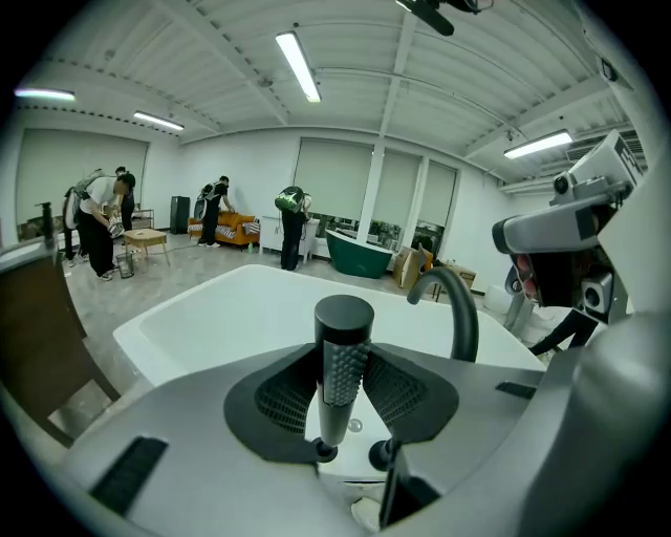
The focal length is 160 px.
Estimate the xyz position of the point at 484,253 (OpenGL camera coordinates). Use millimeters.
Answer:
(3325, 330, -2806)

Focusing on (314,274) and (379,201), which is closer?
(314,274)

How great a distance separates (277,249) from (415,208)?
107.77 inches

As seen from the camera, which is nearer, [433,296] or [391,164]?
[433,296]

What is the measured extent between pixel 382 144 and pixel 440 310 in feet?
10.351

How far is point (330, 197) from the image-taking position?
301.2 centimetres

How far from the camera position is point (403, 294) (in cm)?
227.0

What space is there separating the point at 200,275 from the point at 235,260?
2.216 ft

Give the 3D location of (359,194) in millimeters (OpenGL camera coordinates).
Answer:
(427, 1447, -2940)

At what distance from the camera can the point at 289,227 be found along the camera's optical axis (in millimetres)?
2009

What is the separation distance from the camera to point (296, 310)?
2.740 ft

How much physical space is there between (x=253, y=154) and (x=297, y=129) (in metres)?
1.087

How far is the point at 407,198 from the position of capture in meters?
2.882

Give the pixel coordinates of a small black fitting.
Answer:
(321, 450)

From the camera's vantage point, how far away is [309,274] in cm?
231.3

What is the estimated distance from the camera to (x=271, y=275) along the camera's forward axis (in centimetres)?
83.3

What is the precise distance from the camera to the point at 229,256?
7.747 ft

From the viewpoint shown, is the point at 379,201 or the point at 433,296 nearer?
the point at 433,296
